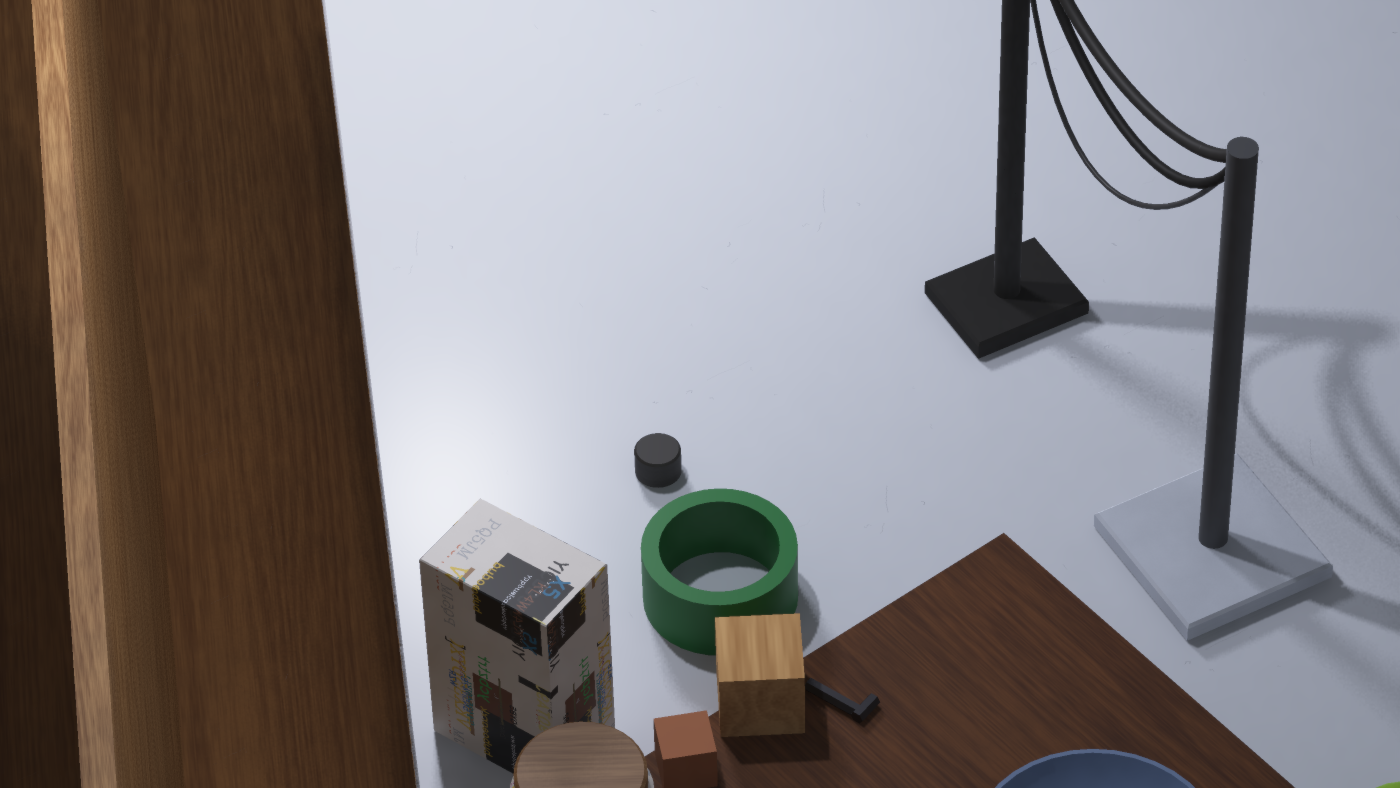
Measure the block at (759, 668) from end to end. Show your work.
Physical size ≈ 7.3 cm
Opposite edges: (757, 615), (763, 734)
Size in the image = √((763 - 757)² + (734 - 615)²) = 119 px
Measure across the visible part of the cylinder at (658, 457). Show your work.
Physical size ≈ 3.5 cm
Opposite edges: (658, 433), (658, 487)
Size in the image = 487 - 433 = 54 px
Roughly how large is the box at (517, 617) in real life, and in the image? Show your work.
Physical size ≈ 14.3 cm
Opposite edges: (508, 513), (528, 741)
Size in the image = √((528 - 508)² + (741 - 513)²) = 229 px
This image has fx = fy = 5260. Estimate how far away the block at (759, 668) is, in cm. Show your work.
Distance = focal length × physical size / size in the image = 5260 × 7.3 / 119 = 322.7 cm
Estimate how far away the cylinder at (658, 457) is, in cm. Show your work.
Distance = focal length × physical size / size in the image = 5260 × 3.5 / 54 = 340.9 cm
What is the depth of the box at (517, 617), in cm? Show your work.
Distance = focal length × physical size / size in the image = 5260 × 14.3 / 229 = 328.5 cm
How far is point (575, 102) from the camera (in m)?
3.65
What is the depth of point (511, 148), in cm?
362.2
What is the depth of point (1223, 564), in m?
3.33
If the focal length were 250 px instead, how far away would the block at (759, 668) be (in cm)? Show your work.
Distance = focal length × physical size / size in the image = 250 × 7.3 / 119 = 15.3 cm
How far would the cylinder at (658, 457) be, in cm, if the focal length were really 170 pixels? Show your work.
Distance = focal length × physical size / size in the image = 170 × 3.5 / 54 = 11.0 cm
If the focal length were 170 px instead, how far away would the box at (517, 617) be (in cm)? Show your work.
Distance = focal length × physical size / size in the image = 170 × 14.3 / 229 = 10.6 cm
